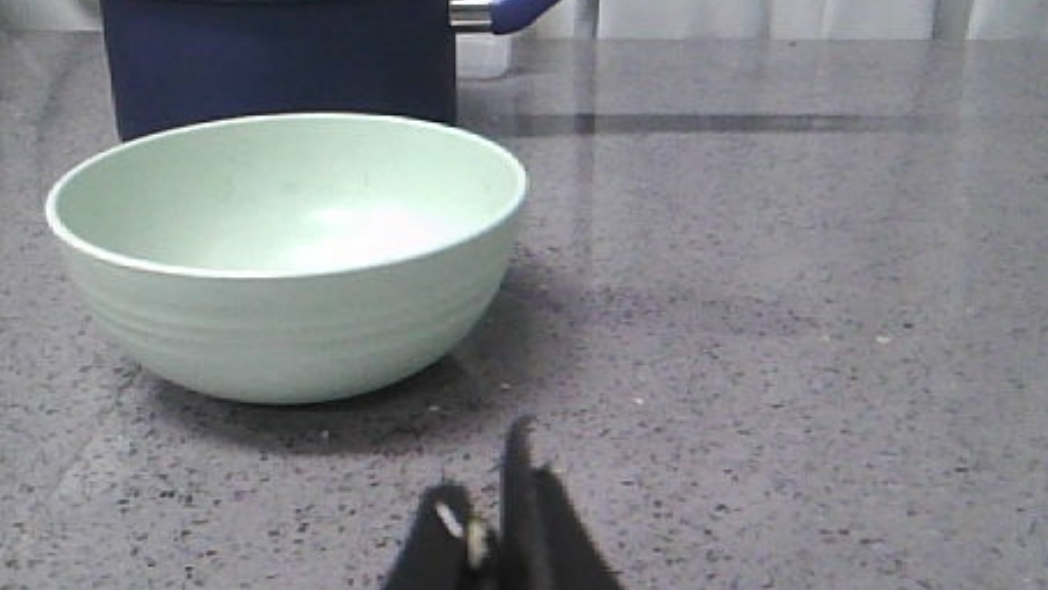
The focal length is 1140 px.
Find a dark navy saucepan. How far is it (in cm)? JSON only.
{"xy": [276, 31], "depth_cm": 44.8}
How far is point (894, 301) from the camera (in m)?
0.38
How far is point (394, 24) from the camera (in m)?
0.47
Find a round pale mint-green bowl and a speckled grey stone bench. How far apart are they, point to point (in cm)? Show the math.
Round pale mint-green bowl: pixel (285, 251), depth ≈ 38.7 cm
Speckled grey stone bench: pixel (901, 329), depth ≈ 36.4 cm
Gap in the image plane ≈ 20.1 cm
Depth gap = 38.7 − 36.4 = 2.3 cm
Total distance = √(gap in the image plane² + depth gap²) = √(20.1² + 2.3²) = 20.2 cm
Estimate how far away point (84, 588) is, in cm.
25.1
